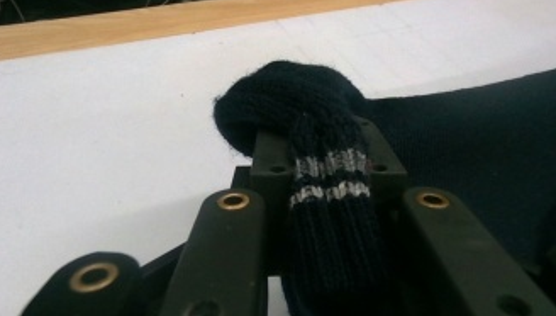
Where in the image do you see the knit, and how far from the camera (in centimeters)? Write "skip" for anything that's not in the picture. (328, 177), 8.6 centimetres
